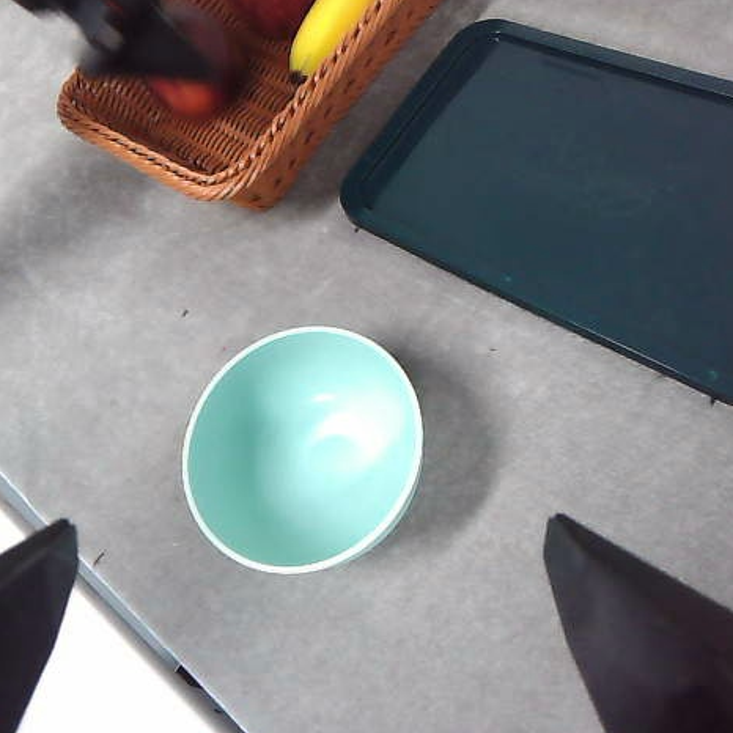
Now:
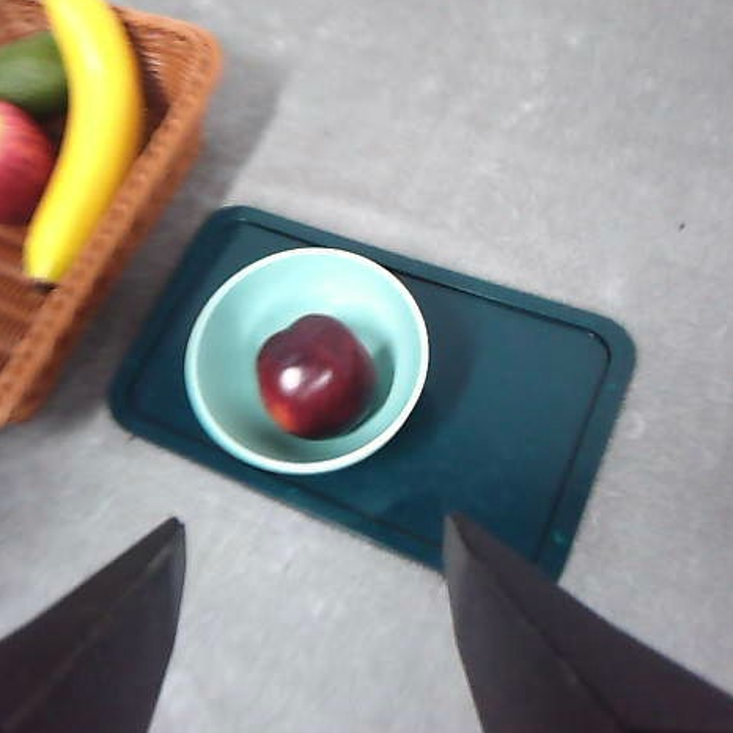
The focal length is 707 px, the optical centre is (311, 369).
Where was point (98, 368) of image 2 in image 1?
[335, 168]
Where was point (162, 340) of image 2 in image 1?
[398, 144]
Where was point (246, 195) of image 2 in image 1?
[502, 12]
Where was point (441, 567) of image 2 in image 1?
[661, 359]
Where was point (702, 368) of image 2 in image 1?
out of view
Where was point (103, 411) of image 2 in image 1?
[334, 205]
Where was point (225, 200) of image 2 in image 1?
[480, 17]
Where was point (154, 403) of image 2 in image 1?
[383, 199]
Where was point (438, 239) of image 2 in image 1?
[708, 51]
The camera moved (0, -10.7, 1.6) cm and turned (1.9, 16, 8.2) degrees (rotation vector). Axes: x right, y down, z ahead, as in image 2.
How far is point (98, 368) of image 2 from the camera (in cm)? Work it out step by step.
In image 1: (335, 168)
Lens distortion: small
Without the rotation = (335, 168) rotated by (-1.9, -16, -8.2) degrees = (107, 200)
Parallax in y = 200 − 368 = -168 px
Pixels from centre = 200 − 369 = -169 px
Depth = (focal length × move down − pixels from centre × move ahead) ÷ parallax = (707 × (-10.7) − (-169) × 1.6) ÷ (-168) = (-7564.9 − (-270.4)) ÷ (-168) = -7294.5 ÷ (-168) = 43.4 cm
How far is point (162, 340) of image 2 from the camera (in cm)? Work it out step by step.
In image 1: (398, 144)
Lens distortion: small
Without the rotation = (398, 144) rotated by (-1.9, -16, -8.2) degrees = (168, 171)
Parallax in y = 171 − 340 = -169 px
Pixels from centre = 171 − 369 = -198 px
Depth = (focal length × move down − pixels from centre × move ahead) ÷ parallax = (707 × (-10.7) − (-198) × 1.6) ÷ (-169) = (-7564.9 − (-316.8)) ÷ (-169) = -7248.1 ÷ (-169) = 42.9 cm
